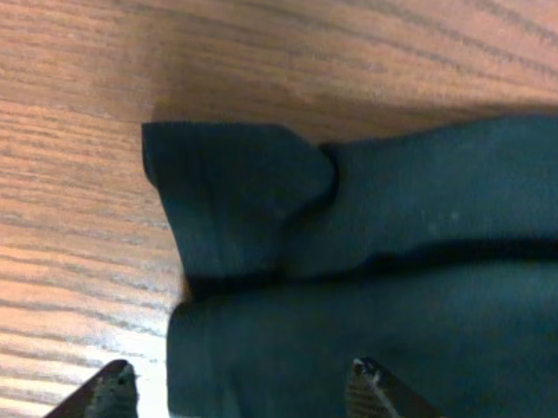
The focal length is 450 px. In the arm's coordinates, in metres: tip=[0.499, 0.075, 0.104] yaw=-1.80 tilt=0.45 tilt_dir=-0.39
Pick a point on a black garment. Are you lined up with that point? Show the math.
Black garment: pixel (460, 252)
Where the gripper would land: (223, 295)
Offset right in the picture ≈ 0.108 m
Offset up in the picture ≈ 0.020 m
Picture right, in the arm's axes = (cos(yaw), sin(yaw)) = (cos(-1.80), sin(-1.80)) = (-0.227, -0.974)
Picture up, in the arm's axes = (-sin(yaw), cos(yaw)) = (0.974, -0.227)
Move = offset right · picture right + offset up · picture up = 0.108 · (-0.227, -0.974) + 0.020 · (0.974, -0.227) = (-0.005, -0.110) m
Goal = tip + move = (0.499, 0.075) + (-0.005, -0.110) = (0.494, -0.035) m
Distance to move = √((-0.005)² + (-0.110)²) = 0.110 m
Lined up (within 0.02 m)? 0.110 ≥ 0.02, so no
